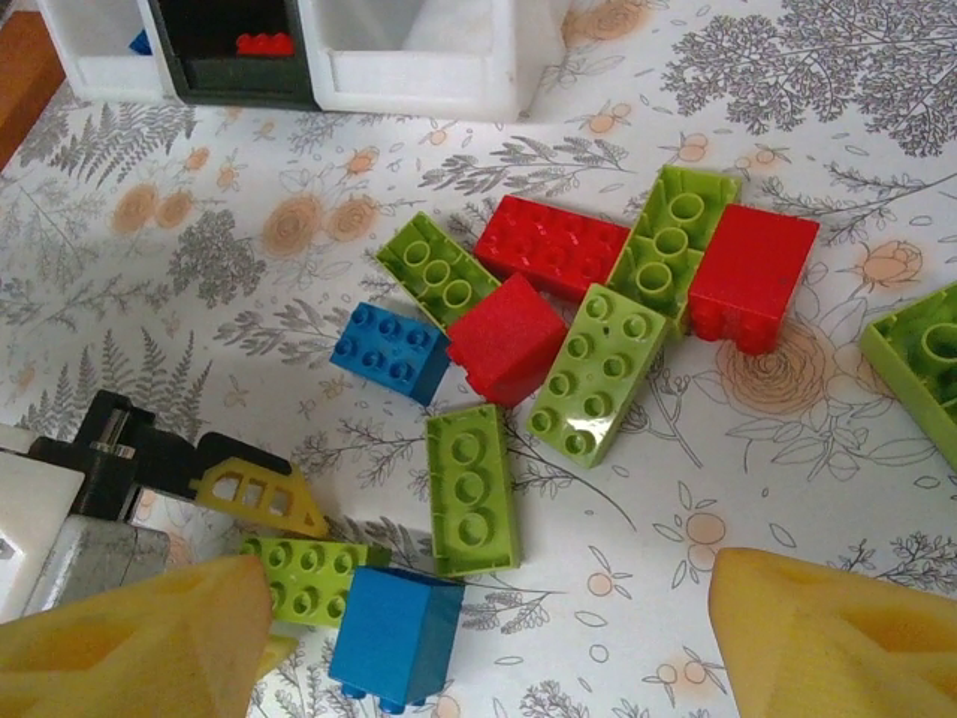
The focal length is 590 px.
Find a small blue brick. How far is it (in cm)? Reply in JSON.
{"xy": [394, 350], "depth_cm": 25.5}
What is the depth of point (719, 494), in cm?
20.6
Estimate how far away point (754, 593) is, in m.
0.080
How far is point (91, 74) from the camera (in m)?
0.406
